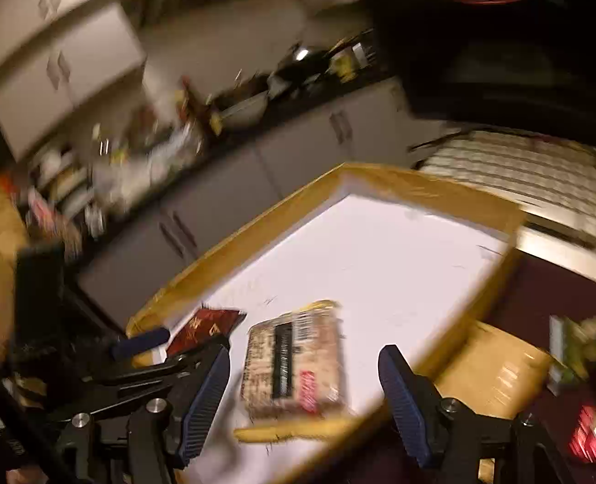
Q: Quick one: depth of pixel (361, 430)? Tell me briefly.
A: Estimated at 11.7 cm.
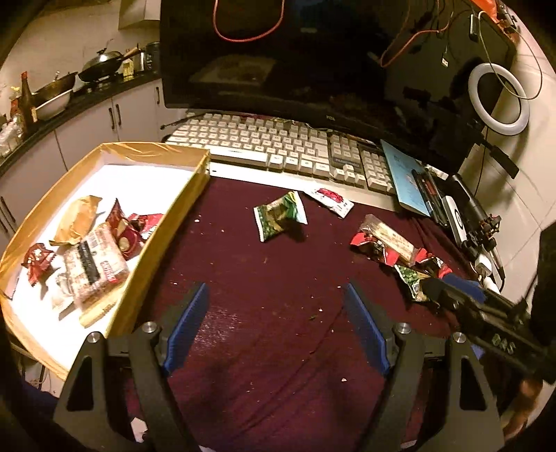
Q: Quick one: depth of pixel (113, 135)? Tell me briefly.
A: Estimated at 80.9 cm.
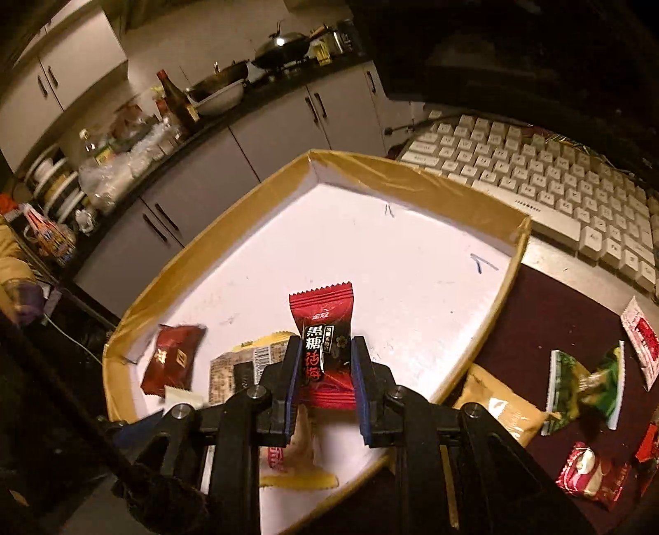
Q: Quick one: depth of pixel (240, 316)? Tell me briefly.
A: Estimated at 19.7 cm.
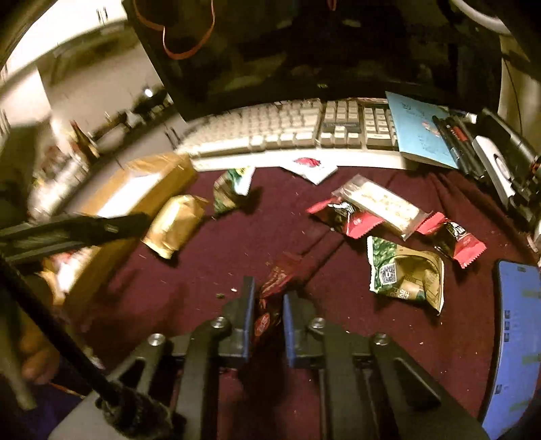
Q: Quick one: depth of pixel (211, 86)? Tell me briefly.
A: Estimated at 35.9 cm.
